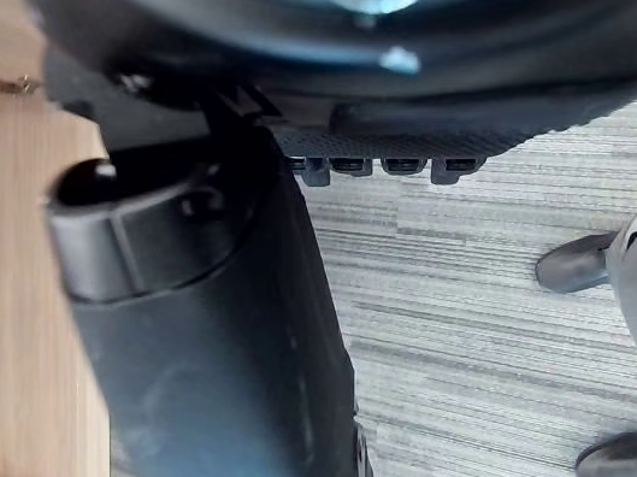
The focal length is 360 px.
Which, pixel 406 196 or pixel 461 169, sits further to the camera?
pixel 406 196

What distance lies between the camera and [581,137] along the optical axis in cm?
46.9

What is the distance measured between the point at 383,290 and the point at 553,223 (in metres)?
0.27

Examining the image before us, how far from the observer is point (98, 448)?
2.671ft

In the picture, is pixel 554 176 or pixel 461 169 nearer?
pixel 461 169

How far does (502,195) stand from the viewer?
512 mm

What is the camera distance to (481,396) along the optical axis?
0.55m

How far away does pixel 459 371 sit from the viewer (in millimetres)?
557

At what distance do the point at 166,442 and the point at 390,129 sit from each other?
5.5 cm

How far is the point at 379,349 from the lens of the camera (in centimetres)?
60.6

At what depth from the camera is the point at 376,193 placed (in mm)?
585

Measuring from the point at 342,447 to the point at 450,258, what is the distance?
0.52 m

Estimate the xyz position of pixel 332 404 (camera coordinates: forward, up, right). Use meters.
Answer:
(0.060, -0.027, 0.002)

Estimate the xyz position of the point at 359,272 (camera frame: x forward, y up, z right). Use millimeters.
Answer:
(608, -58, 69)

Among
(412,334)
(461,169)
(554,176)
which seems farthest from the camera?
(412,334)

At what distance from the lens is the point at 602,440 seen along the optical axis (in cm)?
48.5

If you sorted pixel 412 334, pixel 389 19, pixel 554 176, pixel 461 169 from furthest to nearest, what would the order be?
pixel 412 334 > pixel 554 176 > pixel 461 169 > pixel 389 19

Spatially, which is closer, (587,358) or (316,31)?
(316,31)

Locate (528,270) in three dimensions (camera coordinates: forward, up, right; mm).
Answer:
(507, -46, 303)

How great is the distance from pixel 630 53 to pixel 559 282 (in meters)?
0.53

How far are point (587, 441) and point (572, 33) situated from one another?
663 mm

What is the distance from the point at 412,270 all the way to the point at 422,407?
22.8 centimetres

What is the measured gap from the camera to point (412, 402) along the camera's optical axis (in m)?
0.59
